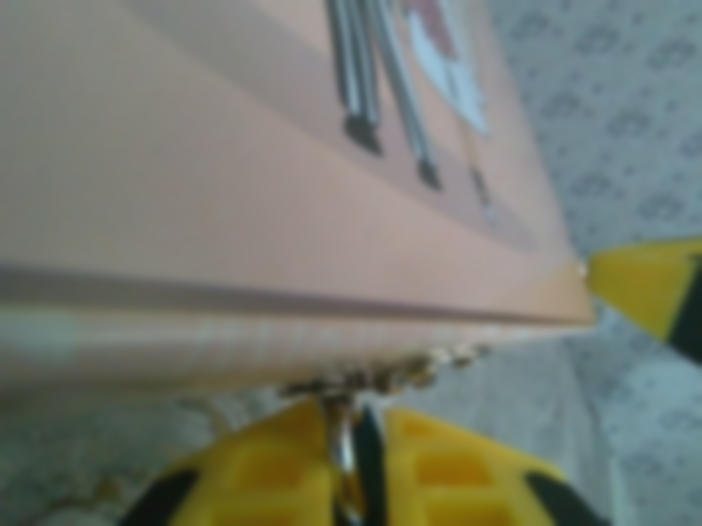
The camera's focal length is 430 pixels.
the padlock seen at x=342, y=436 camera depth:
6.5 cm
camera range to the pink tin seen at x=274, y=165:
4.6 cm
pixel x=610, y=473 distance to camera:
55.3 cm
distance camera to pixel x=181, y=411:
10.9 cm
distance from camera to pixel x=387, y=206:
6.1 cm
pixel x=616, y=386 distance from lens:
58.2 cm
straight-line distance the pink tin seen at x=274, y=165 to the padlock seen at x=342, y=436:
4.2 cm
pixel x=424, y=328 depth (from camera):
5.9 cm
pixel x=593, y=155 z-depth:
55.0 cm
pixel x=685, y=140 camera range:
50.6 cm
